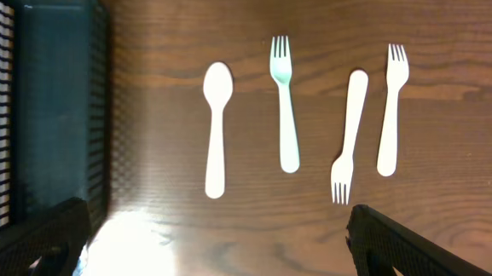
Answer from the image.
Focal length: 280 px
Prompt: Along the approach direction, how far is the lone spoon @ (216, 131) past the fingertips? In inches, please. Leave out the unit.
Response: 8.7

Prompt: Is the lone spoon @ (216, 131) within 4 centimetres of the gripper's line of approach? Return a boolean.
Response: False

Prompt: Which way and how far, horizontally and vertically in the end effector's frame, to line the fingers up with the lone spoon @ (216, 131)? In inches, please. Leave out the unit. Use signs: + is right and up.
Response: (-0.1, -3.0)

